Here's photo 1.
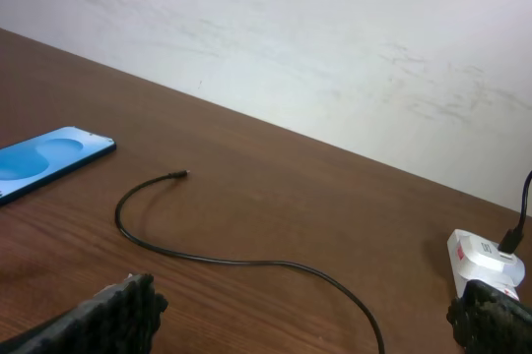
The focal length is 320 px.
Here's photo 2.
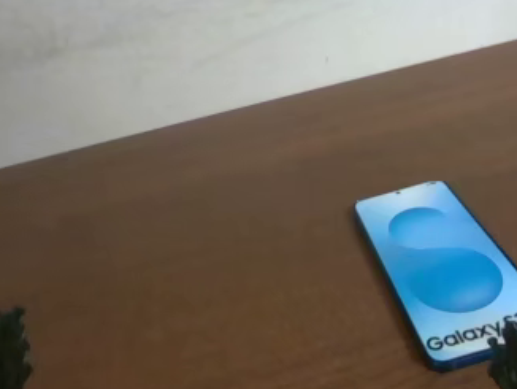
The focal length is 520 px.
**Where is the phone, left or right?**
Right

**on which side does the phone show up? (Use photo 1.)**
Left

